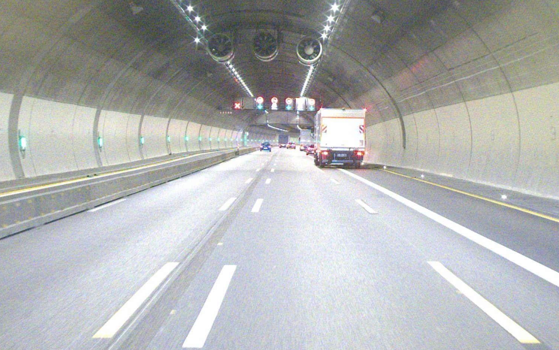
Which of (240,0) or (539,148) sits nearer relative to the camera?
(539,148)

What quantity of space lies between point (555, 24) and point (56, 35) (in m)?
20.0

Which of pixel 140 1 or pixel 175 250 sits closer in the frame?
pixel 175 250

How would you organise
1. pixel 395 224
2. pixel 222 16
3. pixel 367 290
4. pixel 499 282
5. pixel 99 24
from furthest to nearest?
pixel 222 16 → pixel 99 24 → pixel 395 224 → pixel 499 282 → pixel 367 290

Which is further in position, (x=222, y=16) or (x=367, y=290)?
(x=222, y=16)

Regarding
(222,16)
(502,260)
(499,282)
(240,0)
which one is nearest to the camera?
(499,282)

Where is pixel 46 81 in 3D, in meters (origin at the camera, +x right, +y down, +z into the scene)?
(-8.68, -3.45, 47.73)

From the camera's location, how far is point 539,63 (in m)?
34.7

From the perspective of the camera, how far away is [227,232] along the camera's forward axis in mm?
20521

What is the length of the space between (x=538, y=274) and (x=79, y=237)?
7.70 meters

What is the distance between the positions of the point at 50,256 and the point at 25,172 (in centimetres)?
2897

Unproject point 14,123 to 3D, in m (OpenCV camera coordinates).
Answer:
(-9.09, -1.77, 43.99)

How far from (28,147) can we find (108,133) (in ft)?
66.5

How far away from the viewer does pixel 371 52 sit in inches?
2793

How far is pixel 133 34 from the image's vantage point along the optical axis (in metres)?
56.6

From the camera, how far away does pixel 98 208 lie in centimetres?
2720

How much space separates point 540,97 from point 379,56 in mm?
33461

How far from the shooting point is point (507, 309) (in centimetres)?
1166

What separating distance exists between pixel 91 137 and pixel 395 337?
170 feet

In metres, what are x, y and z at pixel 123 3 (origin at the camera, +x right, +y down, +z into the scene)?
(-5.87, -6.40, 48.23)

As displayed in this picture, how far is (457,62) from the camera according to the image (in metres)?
47.8

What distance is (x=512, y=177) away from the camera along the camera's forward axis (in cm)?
4071

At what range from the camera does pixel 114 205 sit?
29.0 m
